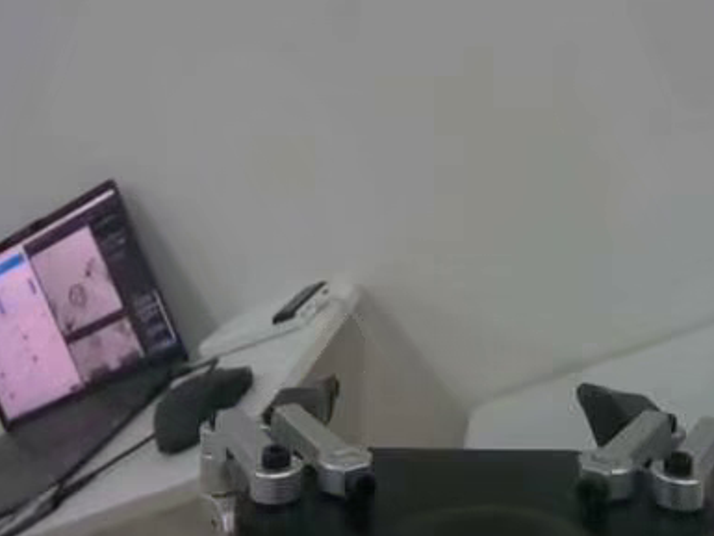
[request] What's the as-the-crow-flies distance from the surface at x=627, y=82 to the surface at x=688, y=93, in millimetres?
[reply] As the crow flies, the surface at x=627, y=82 to the surface at x=688, y=93 is 61 millimetres.
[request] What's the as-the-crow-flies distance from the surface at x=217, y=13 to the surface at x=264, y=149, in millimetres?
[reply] As the crow flies, the surface at x=217, y=13 to the surface at x=264, y=149 is 157 millimetres.
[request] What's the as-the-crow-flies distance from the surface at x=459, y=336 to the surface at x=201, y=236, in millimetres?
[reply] As the crow flies, the surface at x=459, y=336 to the surface at x=201, y=236 is 352 millimetres.
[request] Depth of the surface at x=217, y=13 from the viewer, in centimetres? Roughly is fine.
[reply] Relative to the camera, the surface at x=217, y=13 sits at a depth of 70 centimetres.
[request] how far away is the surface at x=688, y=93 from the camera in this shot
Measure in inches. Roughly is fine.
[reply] Looking through the camera, the surface at x=688, y=93 is about 22 inches away.
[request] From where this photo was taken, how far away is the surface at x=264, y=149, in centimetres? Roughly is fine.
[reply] Along the camera's viewing axis, the surface at x=264, y=149 is 74 centimetres out.
